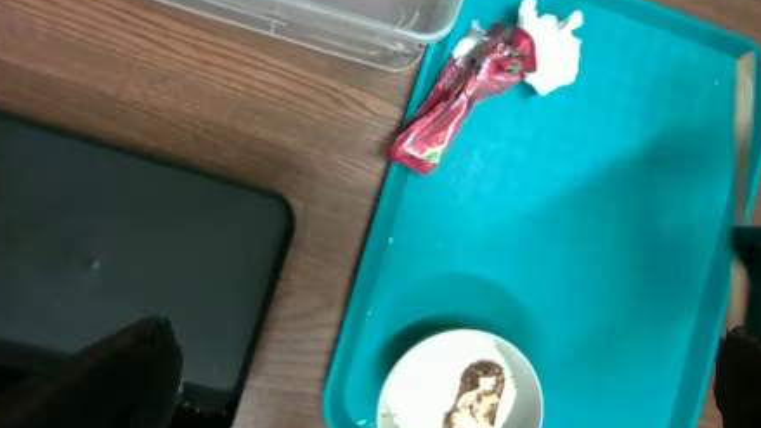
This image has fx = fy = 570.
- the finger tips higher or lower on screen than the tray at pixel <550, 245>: Lower
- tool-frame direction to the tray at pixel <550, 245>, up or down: Down
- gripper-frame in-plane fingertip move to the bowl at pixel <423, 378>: 2.0 centimetres to the left / 27.3 centimetres down
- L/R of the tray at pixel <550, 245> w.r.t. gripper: Right
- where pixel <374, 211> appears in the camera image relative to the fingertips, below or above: Above
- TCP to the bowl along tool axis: 23.7 centimetres
